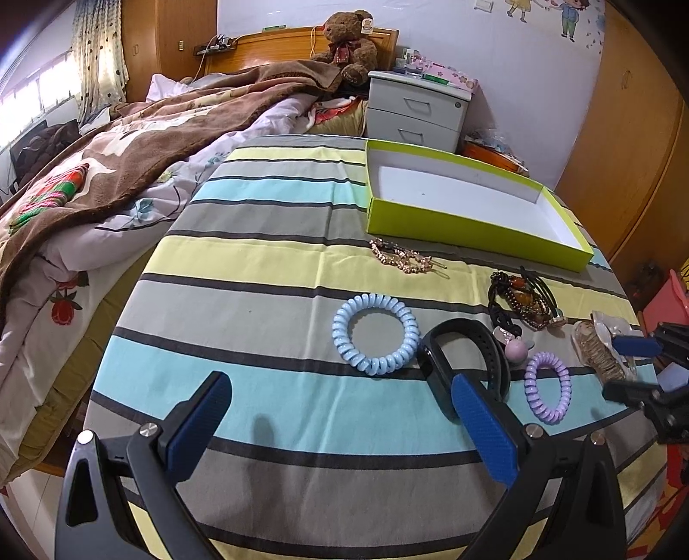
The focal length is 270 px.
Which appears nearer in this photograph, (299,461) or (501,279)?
(299,461)

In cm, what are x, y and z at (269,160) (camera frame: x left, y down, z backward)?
(9.2, -17.5, -29.9)

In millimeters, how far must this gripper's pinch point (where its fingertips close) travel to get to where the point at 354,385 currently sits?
18

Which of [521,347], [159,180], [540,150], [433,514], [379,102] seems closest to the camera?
[433,514]

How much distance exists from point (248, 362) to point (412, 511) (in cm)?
12.2

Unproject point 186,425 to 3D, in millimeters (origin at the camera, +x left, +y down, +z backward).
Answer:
(51, 42, -69)

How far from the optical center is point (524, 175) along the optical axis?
0.949 meters

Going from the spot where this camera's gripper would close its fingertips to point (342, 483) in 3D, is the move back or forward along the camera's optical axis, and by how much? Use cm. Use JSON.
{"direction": "back", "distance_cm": 2.5}

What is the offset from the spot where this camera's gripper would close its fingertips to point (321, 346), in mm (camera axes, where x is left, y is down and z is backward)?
(11, -6, -22)

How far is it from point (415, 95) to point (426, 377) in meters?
1.034

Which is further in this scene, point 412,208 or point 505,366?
point 412,208

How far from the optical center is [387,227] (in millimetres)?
210

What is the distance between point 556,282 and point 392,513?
0.845ft

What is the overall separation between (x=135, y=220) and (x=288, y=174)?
0.950ft

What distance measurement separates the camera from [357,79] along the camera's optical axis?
0.815 meters

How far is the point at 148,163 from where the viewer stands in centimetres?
38.8

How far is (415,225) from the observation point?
20.5 cm

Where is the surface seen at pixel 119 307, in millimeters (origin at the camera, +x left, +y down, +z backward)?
(424, 21, -376)

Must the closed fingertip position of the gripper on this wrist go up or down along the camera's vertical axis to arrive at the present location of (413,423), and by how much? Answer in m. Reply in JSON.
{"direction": "down", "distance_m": 0.034}

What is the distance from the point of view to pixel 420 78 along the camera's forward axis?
2.590ft

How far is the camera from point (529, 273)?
20.5cm

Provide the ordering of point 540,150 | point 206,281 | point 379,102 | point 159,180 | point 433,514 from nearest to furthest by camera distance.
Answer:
point 433,514 < point 206,281 < point 159,180 < point 379,102 < point 540,150

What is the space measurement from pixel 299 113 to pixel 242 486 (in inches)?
35.54

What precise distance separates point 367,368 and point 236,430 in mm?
79

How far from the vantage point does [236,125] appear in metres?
0.578

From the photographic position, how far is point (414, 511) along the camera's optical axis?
0.317 feet

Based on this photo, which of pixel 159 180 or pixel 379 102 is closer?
pixel 159 180
